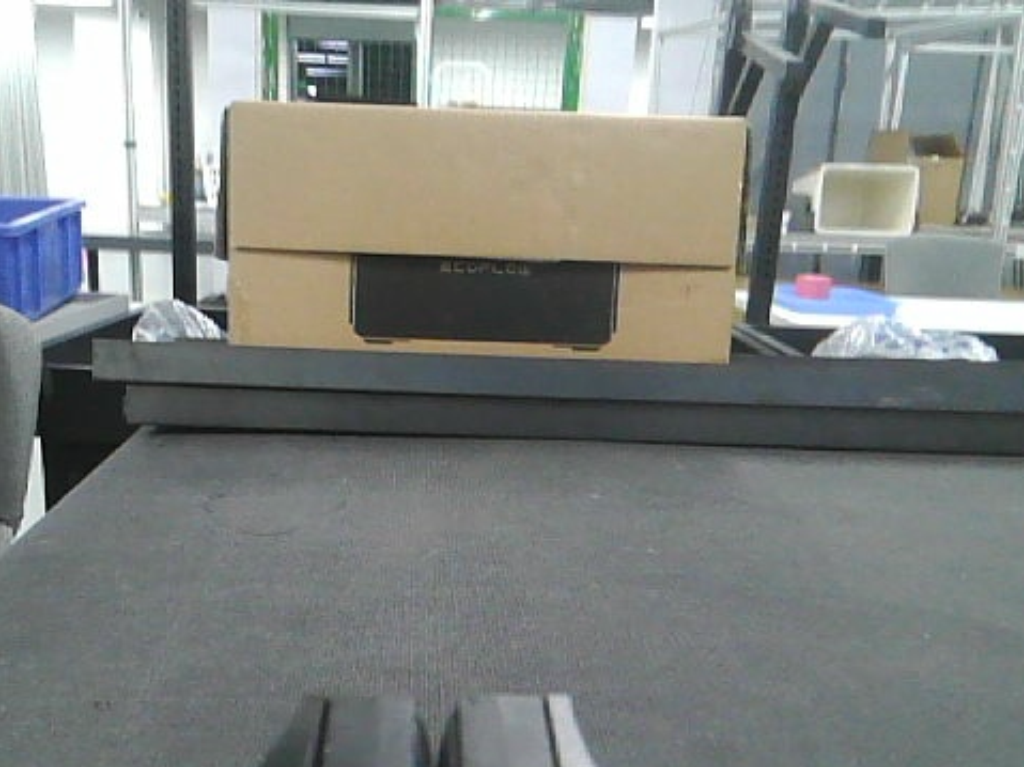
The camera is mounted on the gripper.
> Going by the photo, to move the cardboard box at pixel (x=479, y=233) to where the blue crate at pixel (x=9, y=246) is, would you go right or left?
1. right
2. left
2.
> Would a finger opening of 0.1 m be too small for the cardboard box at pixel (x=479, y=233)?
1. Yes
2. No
1.
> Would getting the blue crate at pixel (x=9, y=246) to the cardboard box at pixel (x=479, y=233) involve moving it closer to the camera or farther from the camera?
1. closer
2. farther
1.
